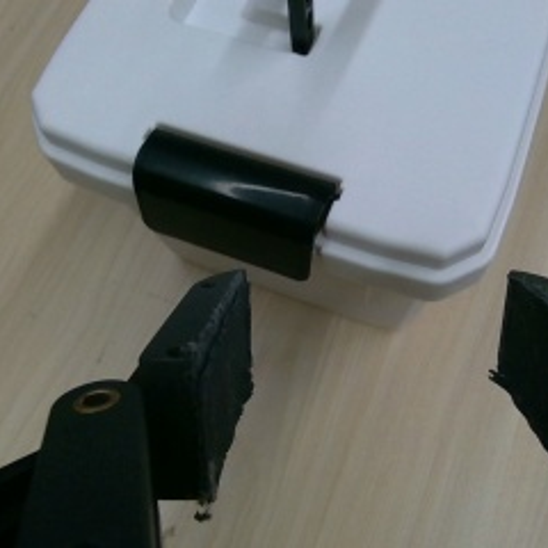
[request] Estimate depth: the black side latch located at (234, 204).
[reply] 0.164 m
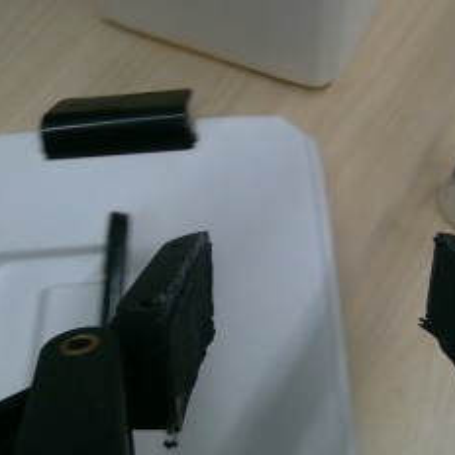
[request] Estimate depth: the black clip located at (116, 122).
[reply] 0.186 m
